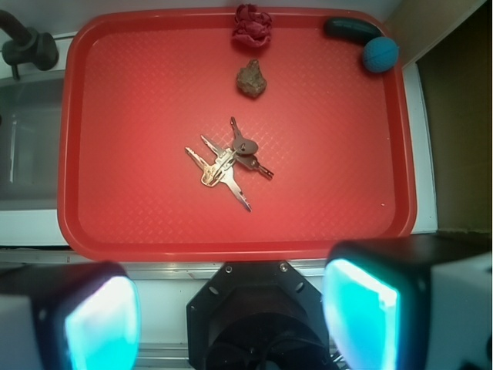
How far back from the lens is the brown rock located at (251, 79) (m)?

0.283 metres

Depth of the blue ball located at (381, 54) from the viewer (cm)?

28.0 centimetres

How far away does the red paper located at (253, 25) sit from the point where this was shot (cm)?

28.3 centimetres

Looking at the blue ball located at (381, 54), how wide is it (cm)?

4.0 centimetres

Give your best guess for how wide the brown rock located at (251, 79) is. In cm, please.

3.0 centimetres

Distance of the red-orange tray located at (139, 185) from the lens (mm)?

297 millimetres

